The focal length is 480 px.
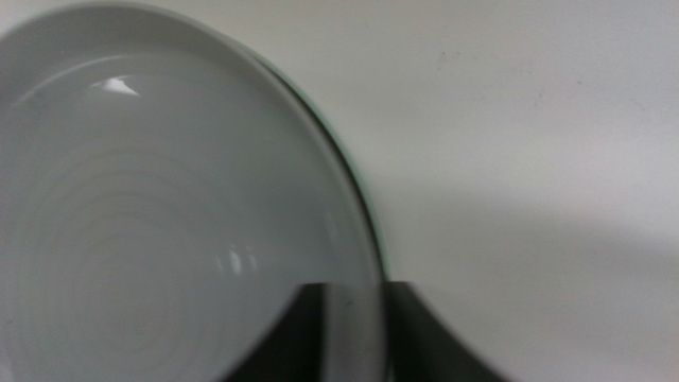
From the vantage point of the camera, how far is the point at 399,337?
0.107 meters

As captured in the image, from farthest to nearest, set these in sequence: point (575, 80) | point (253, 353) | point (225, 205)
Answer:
point (225, 205)
point (575, 80)
point (253, 353)

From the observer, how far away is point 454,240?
5.85 inches

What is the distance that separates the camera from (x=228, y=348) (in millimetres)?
105

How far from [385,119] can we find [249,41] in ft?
0.184

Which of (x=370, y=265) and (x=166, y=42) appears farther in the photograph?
(x=166, y=42)

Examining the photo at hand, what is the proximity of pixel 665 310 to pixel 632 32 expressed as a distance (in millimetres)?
78

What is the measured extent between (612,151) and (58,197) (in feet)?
0.620

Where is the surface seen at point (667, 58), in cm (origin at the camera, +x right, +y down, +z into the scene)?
(9.3, -3.7, 13.3)

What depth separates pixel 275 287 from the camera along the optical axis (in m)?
0.158

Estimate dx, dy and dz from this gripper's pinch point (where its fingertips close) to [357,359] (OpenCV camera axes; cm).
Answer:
(0.0, 2.0, 3.2)

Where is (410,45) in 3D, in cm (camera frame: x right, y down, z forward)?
(2.5, -4.7, 15.3)

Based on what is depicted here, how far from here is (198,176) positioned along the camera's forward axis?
16.7 centimetres

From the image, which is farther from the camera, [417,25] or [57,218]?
[57,218]

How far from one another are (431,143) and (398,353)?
0.228ft

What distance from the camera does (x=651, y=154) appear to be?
134 mm

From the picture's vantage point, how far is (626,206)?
0.136m

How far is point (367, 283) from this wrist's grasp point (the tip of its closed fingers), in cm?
3.3

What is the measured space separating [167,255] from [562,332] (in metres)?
0.130

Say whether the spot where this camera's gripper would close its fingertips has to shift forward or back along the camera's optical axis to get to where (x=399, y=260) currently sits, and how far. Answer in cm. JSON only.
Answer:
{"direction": "forward", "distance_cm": 3.4}

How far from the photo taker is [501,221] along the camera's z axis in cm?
14.5

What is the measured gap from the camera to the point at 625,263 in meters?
0.136

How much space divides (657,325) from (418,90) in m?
0.095

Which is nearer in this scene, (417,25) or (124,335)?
(417,25)

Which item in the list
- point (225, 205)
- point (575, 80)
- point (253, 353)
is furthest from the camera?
point (225, 205)

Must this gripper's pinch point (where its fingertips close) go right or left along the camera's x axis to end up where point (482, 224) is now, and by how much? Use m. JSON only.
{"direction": "right", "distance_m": 0.038}

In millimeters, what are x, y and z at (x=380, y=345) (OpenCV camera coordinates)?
(15, 47, 149)
